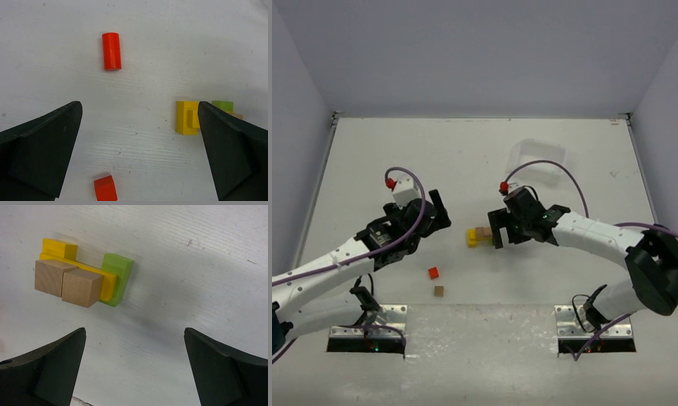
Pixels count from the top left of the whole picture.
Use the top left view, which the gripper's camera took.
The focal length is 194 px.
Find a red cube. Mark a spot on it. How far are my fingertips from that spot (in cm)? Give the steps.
Where the fingertips would meet: at (137, 115), depth ~ 14.8 cm
Red cube: at (106, 188), depth ~ 24.8 cm
Ahead = object depth - fingertip depth = 24.8 - 14.8 = 10.0 cm
Right of the fingertips ~ -4.6 cm
Down from the fingertips ~ 11.2 cm
Total distance = sqrt(ahead**2 + right**2 + down**2) = sqrt(10.0**2 + (-4.6)**2 + 11.2**2) = 15.7 cm
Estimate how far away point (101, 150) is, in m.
0.270
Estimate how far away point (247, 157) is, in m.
0.078
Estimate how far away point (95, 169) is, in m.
0.266
